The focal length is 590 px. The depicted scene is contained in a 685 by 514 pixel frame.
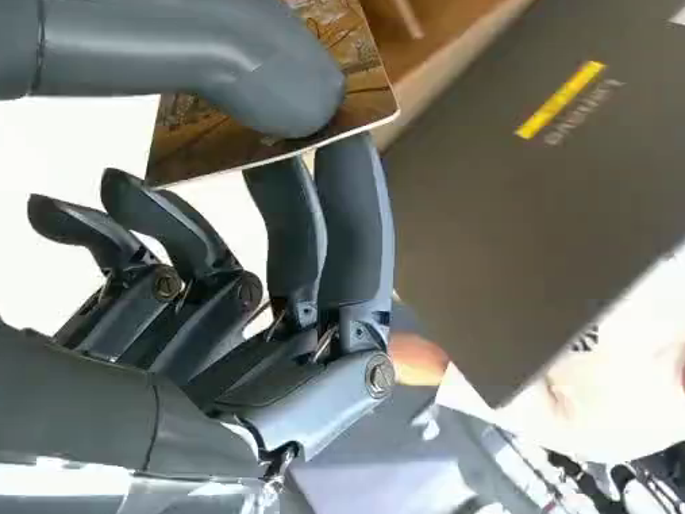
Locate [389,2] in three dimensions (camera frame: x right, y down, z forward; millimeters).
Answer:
(23, -123, 282)

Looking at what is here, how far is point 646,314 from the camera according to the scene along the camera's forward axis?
0.809m

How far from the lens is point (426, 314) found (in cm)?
39.6

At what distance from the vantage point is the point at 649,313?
808 mm

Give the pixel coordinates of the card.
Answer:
(362, 89)

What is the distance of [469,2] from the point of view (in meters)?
0.277

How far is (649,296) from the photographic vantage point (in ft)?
2.668

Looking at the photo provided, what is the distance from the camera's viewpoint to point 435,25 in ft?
0.917

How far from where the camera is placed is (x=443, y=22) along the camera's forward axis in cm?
27.8

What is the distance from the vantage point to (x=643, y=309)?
813mm

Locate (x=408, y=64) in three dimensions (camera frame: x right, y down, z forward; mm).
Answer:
(31, -91, 277)
